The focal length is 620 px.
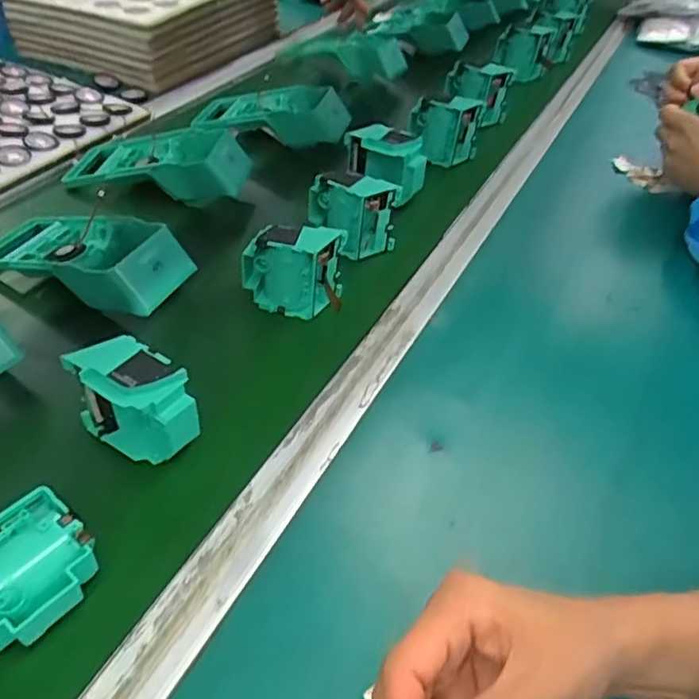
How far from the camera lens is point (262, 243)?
0.495 m

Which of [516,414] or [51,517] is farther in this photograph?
[516,414]

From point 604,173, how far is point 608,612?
639 millimetres

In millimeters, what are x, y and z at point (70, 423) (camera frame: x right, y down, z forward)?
(-200, 53, 442)

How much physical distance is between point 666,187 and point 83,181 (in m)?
0.663

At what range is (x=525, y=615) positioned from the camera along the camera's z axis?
0.828 ft

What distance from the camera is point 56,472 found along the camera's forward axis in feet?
1.363

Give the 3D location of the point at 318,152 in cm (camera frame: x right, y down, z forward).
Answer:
(-3.8, -23.5, 74.0)

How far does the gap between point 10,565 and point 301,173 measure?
0.535 metres

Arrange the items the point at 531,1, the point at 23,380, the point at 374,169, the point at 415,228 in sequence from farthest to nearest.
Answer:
the point at 531,1
the point at 415,228
the point at 374,169
the point at 23,380

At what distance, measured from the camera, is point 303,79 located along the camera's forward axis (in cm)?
94.3

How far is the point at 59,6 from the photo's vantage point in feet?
2.601

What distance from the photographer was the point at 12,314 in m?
0.527

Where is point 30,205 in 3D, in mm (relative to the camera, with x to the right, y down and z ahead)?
(-329, -149, 639)

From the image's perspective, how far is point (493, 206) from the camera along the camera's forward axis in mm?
711

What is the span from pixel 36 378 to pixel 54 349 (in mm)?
35

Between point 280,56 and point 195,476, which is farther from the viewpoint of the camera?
point 280,56

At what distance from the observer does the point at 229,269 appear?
592 mm

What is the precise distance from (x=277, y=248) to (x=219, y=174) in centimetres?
17.8

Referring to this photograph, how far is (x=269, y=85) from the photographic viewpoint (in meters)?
0.794

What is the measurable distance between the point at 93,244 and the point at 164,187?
11.4 centimetres

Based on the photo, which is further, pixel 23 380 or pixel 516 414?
pixel 516 414

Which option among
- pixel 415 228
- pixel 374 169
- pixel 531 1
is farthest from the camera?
pixel 531 1
